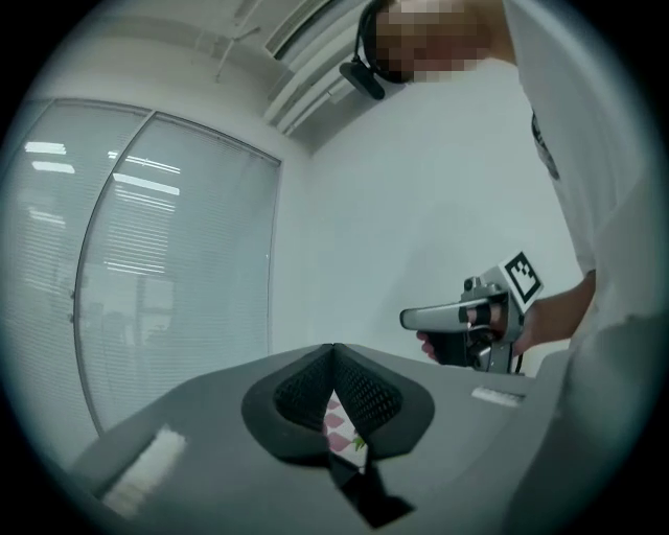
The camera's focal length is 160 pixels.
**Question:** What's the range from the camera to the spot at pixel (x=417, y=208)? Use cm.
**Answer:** Approximately 67.3 cm

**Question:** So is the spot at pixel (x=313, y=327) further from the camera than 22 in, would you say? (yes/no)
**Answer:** Yes

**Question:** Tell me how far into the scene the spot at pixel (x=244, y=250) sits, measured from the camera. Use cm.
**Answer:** Approximately 87.9 cm

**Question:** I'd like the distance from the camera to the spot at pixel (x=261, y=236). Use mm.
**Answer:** Approximately 978 mm

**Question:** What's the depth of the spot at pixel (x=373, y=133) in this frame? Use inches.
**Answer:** Approximately 36.0 in

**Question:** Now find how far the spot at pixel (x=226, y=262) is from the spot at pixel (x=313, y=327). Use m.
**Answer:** Approximately 0.681 m

